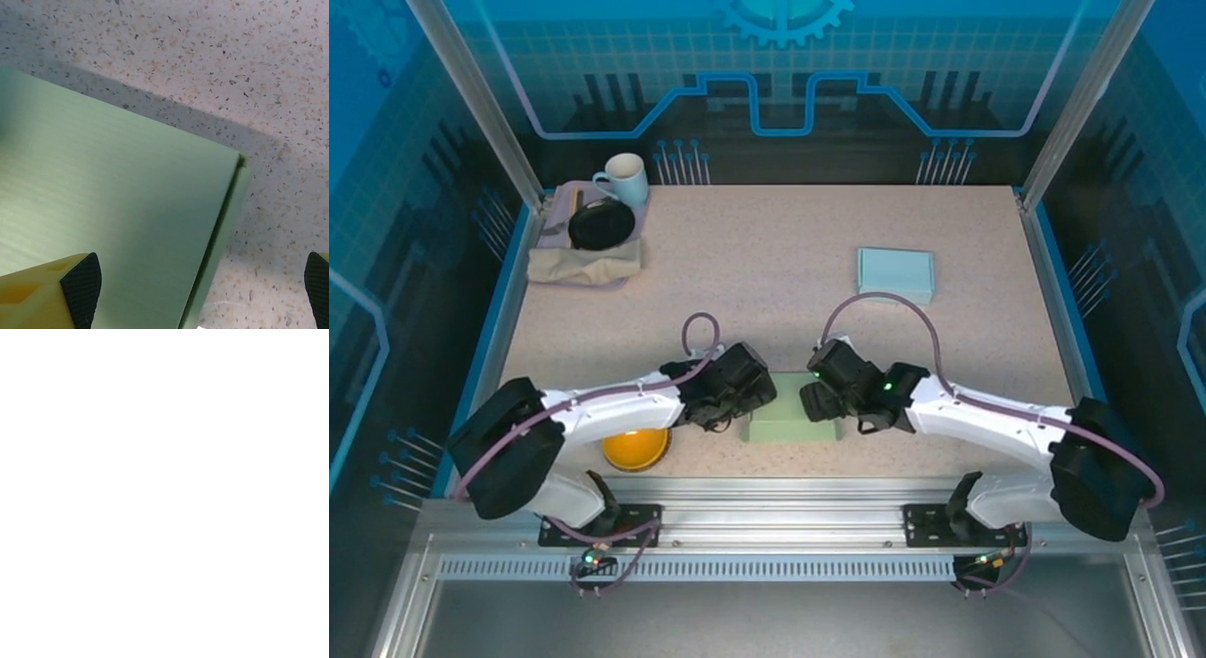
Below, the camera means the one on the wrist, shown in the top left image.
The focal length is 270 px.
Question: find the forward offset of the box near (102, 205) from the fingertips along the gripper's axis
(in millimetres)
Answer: 37

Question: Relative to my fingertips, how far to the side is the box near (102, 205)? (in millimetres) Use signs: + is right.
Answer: -47

